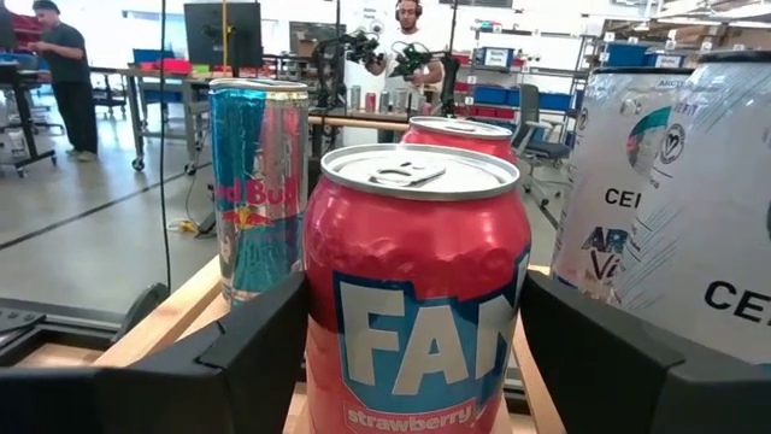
### Were the white can at pixel [675, 192] swapped with the red can at pixel [415, 289], would the white can at pixel [675, 192] move toward the right side of the frame?
no

### Pushing the white can at pixel [675, 192] rightward: does that bring it nearer the image centre?
no

### A horizontal line sweeps up the photo from the bottom edge. Which of the red can at pixel [415, 289] or the white can at pixel [675, 192] does it touch first?
the red can

### Turn the image a quarter turn counterclockwise. Which of the white can at pixel [675, 192] or the red can at pixel [415, 289] would then be further right?
the red can

